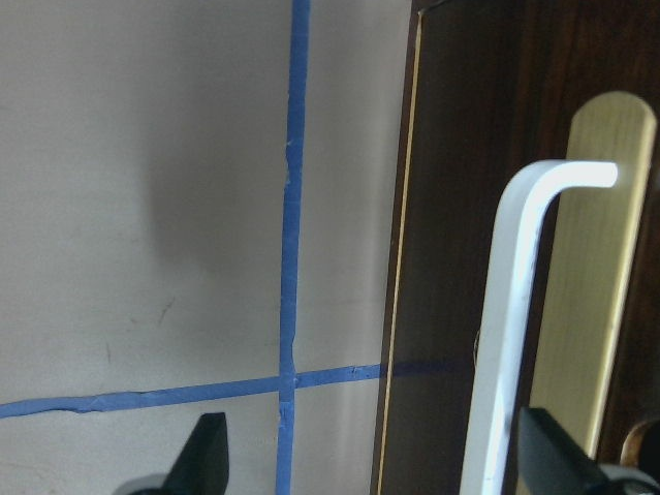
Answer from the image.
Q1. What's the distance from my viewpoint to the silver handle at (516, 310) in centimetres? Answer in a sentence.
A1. The range from the camera to the silver handle at (516, 310) is 16.5 cm.

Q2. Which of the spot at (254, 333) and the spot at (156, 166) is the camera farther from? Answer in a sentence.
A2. Out of the spot at (254, 333) and the spot at (156, 166), the one further from the camera is the spot at (254, 333).

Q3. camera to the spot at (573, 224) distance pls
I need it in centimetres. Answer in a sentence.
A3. Looking through the camera, the spot at (573, 224) is about 16.0 cm away.

